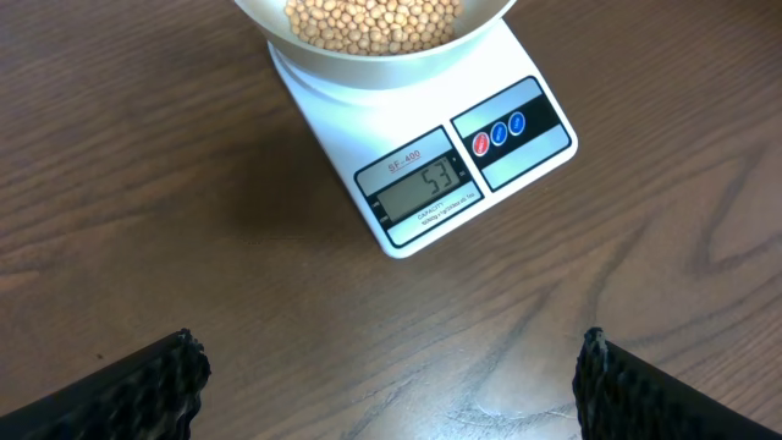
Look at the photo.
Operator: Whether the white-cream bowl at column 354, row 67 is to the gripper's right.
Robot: No
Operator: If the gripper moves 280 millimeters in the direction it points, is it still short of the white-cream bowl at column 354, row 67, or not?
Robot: No
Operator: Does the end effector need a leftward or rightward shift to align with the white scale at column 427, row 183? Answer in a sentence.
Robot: With respect to the fingers, the white scale at column 427, row 183 is located on the right.
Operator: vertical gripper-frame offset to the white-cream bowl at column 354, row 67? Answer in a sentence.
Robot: Seen from the wrist camera, the white-cream bowl at column 354, row 67 sits off the gripper axis vertically, at 55 millimeters up.
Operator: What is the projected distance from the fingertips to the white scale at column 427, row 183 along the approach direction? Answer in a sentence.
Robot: Projected onto the approach axis, the distance from the fingertips to the white scale at column 427, row 183 comes to 168 millimeters.
